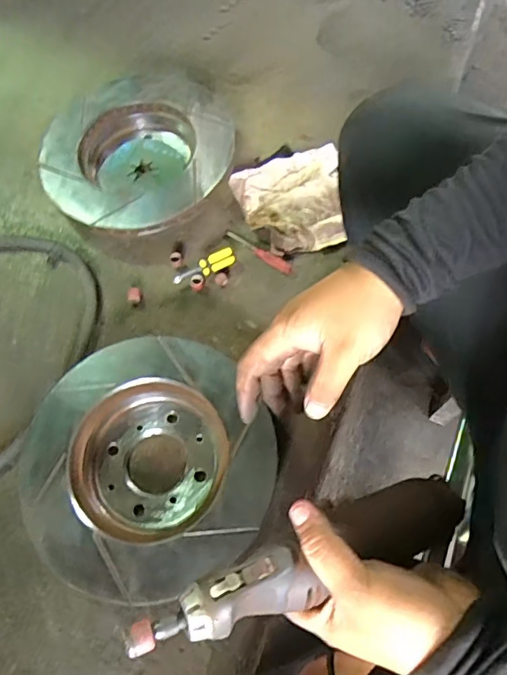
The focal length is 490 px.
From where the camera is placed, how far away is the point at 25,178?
2.285ft

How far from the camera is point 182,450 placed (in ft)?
1.749

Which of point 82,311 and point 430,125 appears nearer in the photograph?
point 430,125

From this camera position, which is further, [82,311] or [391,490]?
[82,311]

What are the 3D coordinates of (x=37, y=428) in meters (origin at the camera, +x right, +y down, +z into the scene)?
(-0.224, 0.094, 0.511)

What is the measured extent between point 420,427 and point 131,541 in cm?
47.8

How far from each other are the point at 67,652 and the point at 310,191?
563 mm

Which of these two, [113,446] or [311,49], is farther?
[311,49]

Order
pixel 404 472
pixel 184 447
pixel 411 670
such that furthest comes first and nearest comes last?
pixel 404 472 → pixel 184 447 → pixel 411 670

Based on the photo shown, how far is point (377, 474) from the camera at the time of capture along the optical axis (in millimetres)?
741

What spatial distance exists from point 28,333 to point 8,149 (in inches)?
11.92

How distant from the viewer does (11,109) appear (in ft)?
2.419

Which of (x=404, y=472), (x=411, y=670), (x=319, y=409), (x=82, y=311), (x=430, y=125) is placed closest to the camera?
(x=411, y=670)

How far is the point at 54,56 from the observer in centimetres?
78.4

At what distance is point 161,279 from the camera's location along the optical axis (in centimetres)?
62.5

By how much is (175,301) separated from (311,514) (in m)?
0.384

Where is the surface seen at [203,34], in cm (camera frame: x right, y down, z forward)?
(-8.0, -48.6, 79.0)

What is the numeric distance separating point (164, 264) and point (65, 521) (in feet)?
1.055

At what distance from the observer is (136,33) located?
796 millimetres

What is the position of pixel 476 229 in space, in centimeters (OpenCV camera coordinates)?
(13.4, -6.5, 29.6)

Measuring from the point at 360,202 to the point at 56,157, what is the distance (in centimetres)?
42.3

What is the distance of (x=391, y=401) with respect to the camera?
2.515ft

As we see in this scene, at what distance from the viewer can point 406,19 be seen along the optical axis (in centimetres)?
79.3
